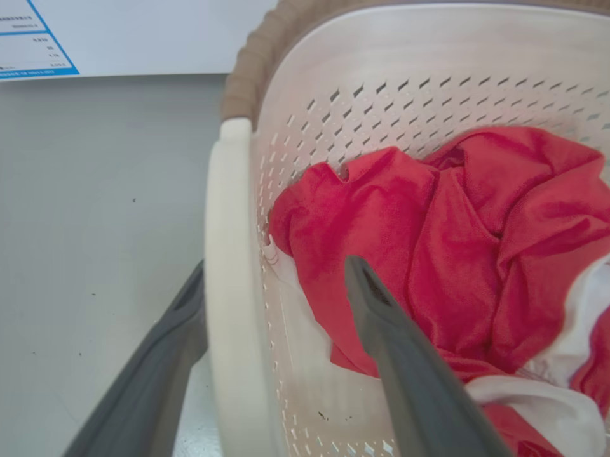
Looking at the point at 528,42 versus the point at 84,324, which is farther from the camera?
the point at 84,324

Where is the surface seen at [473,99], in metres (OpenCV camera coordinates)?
(0.101, -0.077, 0.186)

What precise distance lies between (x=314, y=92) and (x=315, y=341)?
0.160 metres

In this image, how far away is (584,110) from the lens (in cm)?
19.8

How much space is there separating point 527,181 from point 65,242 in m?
0.300

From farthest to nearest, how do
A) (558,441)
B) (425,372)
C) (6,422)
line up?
1. (6,422)
2. (558,441)
3. (425,372)

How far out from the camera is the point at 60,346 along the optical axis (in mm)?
190

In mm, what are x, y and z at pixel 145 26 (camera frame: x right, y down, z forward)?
(-91, -117, 166)

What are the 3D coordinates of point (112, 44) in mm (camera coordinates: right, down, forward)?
(-117, -113, 175)

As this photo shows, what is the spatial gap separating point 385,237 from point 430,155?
0.072 meters

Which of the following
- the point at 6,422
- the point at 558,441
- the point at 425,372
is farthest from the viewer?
the point at 6,422

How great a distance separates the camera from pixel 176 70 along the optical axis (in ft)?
0.677

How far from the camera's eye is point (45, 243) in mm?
196

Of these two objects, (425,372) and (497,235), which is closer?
(425,372)

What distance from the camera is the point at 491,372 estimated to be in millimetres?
173

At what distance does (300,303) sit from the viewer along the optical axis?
0.719ft

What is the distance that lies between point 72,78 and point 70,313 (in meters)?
0.173

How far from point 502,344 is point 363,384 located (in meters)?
0.090

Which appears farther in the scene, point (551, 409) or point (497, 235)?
point (497, 235)

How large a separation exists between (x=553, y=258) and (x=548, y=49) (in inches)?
4.27

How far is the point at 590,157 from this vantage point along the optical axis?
0.192 metres

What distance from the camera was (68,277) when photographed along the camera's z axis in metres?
0.196

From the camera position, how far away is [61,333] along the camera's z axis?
0.626 feet
